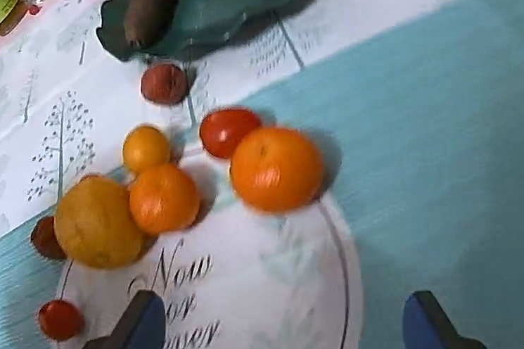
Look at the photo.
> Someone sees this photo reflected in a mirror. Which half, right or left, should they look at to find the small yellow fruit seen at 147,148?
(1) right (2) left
(1)
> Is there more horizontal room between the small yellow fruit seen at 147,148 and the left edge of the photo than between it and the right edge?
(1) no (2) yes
(1)
